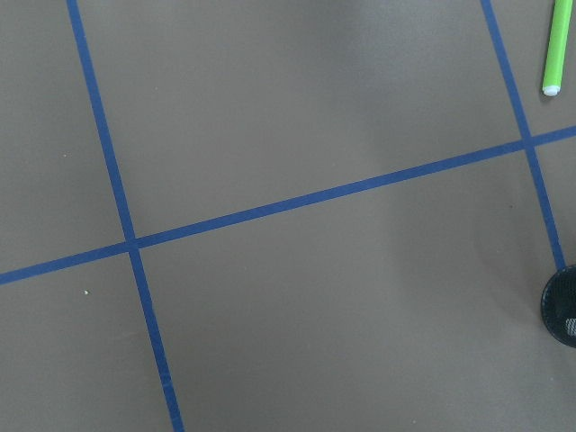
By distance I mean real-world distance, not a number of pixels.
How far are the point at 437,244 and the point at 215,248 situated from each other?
217 mm

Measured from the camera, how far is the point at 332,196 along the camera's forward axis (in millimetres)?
408

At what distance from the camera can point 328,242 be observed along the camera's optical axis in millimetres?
406

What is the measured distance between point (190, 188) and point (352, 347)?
22.0 centimetres

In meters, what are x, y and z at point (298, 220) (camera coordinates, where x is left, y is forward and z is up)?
(-0.010, 0.406, -0.002)

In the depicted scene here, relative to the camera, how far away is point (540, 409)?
40.6 cm

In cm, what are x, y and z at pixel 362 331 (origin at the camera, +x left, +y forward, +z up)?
(-7.2, 40.5, -11.0)

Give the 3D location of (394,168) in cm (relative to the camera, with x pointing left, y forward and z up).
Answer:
(-10.5, 41.0, 4.8)

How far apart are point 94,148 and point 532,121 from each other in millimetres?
432

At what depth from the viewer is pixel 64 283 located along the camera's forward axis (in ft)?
1.31

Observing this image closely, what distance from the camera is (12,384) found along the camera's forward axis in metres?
0.40

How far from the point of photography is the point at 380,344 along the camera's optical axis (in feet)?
1.33

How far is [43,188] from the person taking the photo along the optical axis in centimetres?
40.0

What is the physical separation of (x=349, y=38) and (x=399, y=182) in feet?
0.49

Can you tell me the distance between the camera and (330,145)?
1.343 ft

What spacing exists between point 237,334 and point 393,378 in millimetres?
157

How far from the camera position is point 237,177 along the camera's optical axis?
1.332 ft

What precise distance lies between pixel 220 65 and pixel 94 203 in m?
0.18
